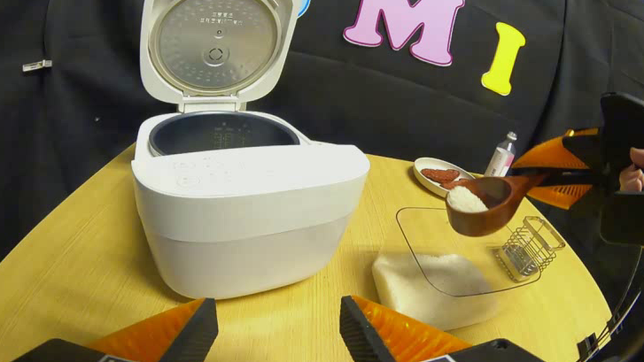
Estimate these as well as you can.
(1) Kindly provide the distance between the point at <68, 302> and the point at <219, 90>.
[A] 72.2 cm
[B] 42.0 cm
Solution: B
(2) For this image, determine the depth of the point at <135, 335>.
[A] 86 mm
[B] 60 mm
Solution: A
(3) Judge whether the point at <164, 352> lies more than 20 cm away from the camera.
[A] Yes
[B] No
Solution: B
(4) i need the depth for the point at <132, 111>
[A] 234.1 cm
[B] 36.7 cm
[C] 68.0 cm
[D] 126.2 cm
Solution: C
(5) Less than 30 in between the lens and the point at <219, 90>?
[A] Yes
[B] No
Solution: A
